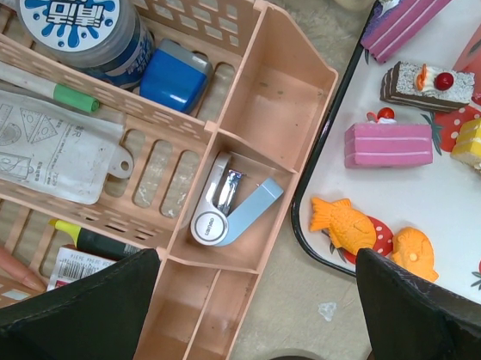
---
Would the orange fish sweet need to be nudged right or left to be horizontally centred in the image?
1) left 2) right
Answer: 1
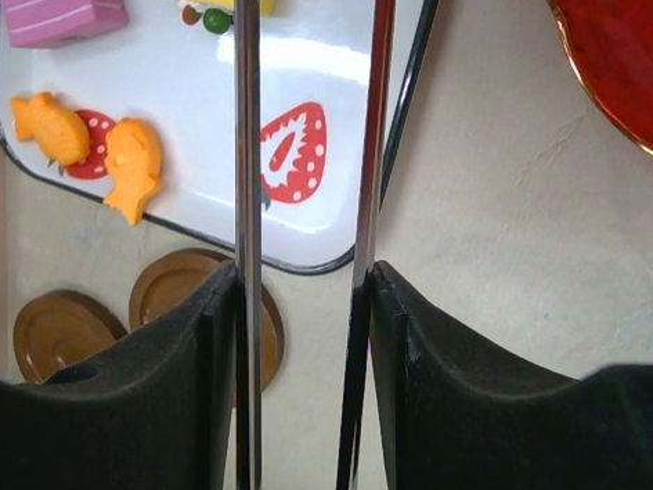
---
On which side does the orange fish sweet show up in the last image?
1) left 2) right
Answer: 1
